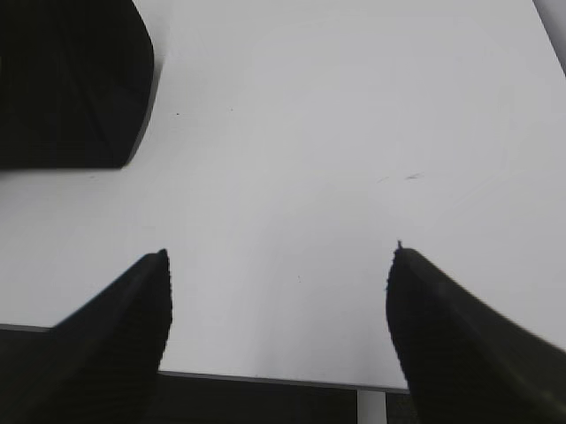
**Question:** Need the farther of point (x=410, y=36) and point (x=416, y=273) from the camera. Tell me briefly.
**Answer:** It would be point (x=410, y=36).

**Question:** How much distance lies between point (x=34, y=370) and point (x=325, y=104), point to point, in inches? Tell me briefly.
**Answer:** Roughly 15.5 inches in a straight line.

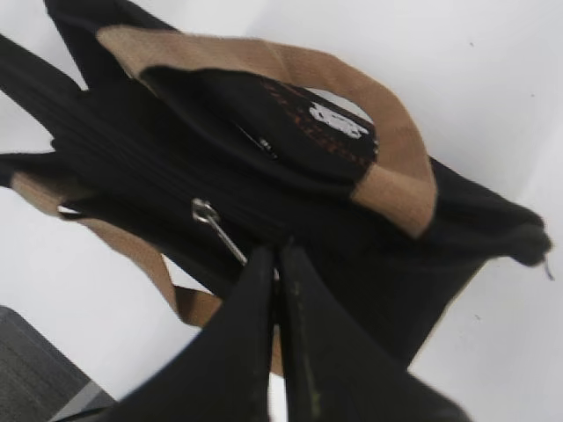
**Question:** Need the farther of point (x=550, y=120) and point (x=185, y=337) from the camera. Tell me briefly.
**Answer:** It would be point (x=185, y=337).

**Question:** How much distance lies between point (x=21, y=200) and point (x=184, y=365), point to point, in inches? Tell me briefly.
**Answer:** Roughly 15.7 inches in a straight line.

